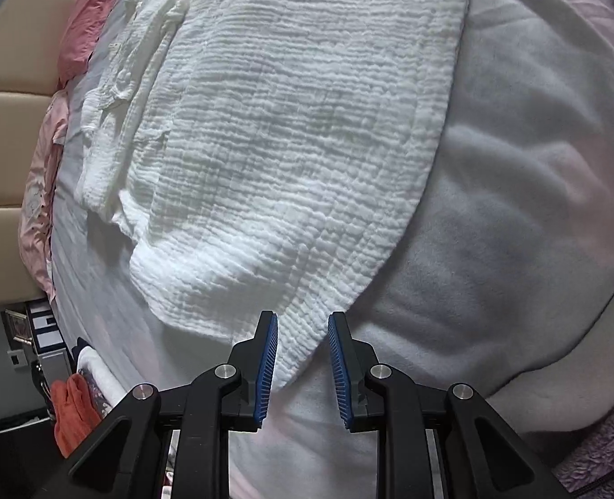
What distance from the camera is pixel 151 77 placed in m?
0.213

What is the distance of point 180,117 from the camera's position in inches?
6.11

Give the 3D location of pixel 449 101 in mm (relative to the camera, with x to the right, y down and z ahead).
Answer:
(69, -71, 106)

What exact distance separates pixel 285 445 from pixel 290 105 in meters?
0.230

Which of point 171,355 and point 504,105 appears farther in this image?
point 171,355

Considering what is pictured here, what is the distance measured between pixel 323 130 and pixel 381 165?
0.037 m

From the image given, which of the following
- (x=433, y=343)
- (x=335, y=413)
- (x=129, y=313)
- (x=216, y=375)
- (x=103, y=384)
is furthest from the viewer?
(x=103, y=384)

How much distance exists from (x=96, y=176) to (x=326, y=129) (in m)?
0.288

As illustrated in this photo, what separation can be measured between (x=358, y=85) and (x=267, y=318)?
0.123 metres

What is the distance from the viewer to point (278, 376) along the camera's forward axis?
0.506ft

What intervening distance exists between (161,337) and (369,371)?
23.4cm

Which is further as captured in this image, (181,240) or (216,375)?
(181,240)

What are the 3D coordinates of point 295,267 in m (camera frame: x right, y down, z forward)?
(-0.006, 0.009, 0.144)

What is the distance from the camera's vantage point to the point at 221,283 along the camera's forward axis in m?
0.154

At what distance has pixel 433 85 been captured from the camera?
0.353 feet

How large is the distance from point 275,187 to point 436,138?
0.089 meters

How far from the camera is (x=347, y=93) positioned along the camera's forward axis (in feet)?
0.416

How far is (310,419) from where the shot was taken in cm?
15.4

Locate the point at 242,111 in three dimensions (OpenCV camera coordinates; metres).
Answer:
(-0.038, -0.083, 0.147)

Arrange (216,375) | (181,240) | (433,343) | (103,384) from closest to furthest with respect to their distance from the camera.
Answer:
(216,375), (433,343), (181,240), (103,384)

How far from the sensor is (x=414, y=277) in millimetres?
123

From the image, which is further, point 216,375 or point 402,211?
point 402,211

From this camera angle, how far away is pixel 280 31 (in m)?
0.137
